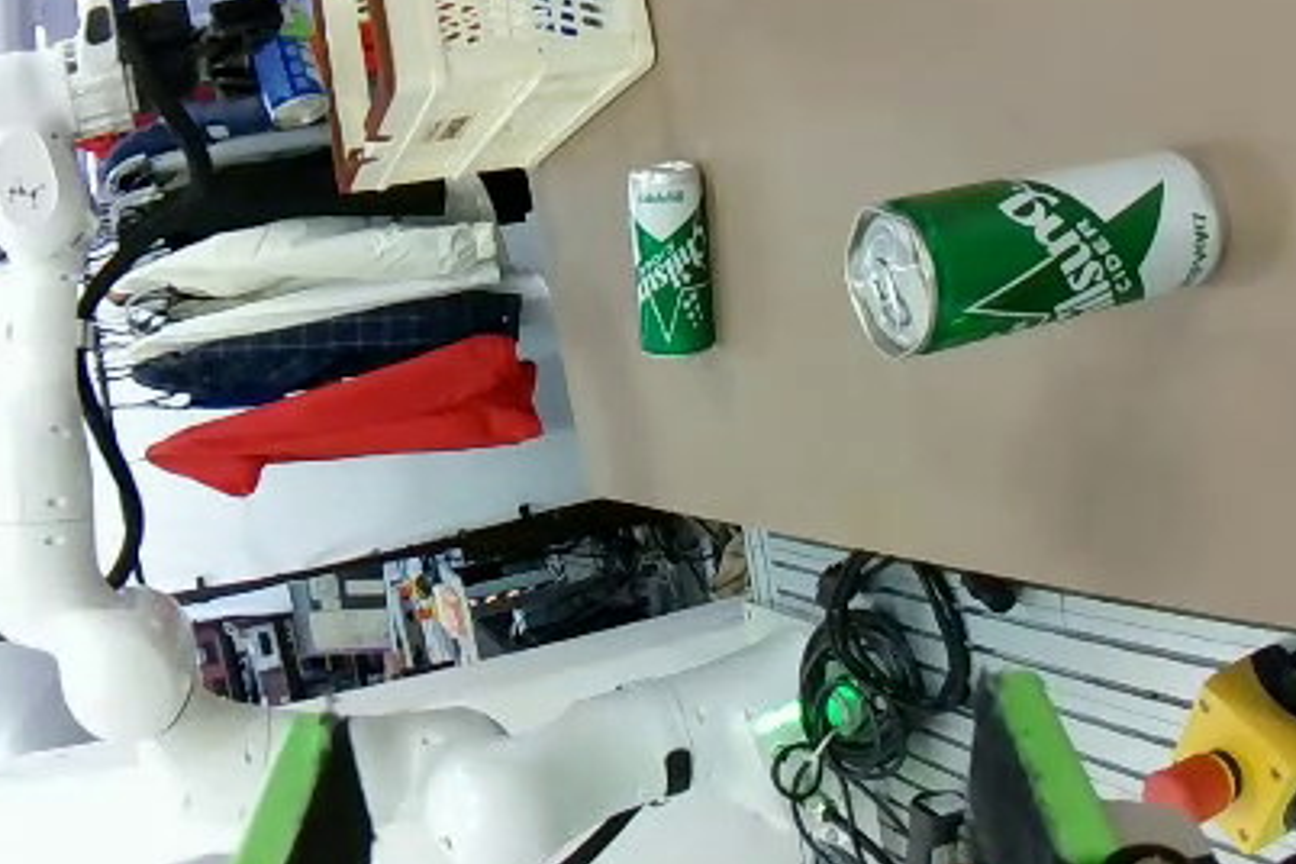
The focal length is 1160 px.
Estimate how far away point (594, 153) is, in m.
1.02
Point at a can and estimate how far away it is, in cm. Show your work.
Position in the image: (984, 259)
Edges: (1020, 177), (1049, 323)
Span in the image = sqrt((1049 - 1020)^2 + (323 - 177)^2) = 149 px
Physical span ≈ 4.9 cm
Distance = focal length * physical span / span in the image = 1160 * 4.9 / 149 = 38.1 cm
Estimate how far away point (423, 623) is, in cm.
340.6
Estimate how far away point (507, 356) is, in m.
2.46
